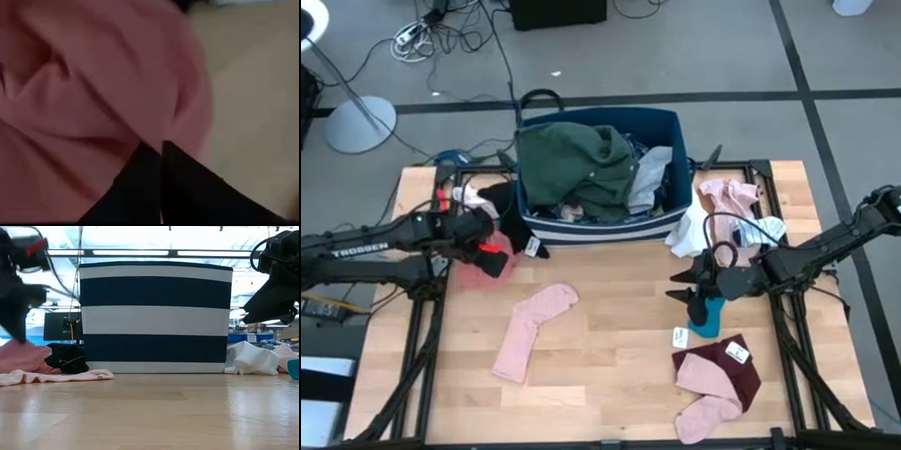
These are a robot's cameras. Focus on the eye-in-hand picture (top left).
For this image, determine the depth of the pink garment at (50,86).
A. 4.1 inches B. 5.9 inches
B
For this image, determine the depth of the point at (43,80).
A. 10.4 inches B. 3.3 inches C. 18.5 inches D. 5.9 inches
D
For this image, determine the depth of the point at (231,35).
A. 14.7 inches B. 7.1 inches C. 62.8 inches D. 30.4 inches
B
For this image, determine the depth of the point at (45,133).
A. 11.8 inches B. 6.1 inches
B
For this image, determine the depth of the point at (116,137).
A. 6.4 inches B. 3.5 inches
A
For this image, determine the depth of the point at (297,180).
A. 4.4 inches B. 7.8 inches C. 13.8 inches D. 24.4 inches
B
